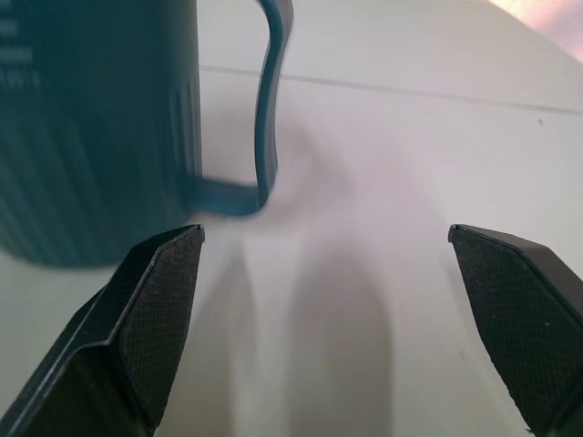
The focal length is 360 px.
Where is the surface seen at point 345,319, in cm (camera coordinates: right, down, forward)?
(2.0, 3.4, 12.0)

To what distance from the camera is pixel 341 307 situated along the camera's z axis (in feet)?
0.403

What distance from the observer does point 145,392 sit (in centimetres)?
6.3

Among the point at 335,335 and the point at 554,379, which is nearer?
the point at 554,379

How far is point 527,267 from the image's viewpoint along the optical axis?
70mm

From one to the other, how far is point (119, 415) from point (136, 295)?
20 mm

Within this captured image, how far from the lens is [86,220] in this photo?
103mm

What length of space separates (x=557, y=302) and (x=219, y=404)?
0.082 meters

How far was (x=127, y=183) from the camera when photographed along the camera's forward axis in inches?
3.95

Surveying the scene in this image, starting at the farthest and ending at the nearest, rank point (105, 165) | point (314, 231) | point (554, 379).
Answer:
point (314, 231) → point (105, 165) → point (554, 379)

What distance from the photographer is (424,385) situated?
4.20 inches

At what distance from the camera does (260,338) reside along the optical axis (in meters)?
0.112

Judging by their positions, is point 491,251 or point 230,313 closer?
point 491,251

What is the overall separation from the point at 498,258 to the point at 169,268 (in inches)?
2.82

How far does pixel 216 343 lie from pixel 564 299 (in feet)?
0.286

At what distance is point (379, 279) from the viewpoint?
133mm

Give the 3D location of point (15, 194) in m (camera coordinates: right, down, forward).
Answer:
(-0.071, -0.006, 0.092)

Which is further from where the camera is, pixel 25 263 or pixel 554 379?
pixel 25 263

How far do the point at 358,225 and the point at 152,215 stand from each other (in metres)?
0.083

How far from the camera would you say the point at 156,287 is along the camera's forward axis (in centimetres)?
6.8

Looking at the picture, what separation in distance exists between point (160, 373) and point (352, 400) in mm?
59

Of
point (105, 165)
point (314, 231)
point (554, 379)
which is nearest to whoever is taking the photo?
point (554, 379)

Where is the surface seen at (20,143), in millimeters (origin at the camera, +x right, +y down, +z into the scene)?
(-62, -17, 83)
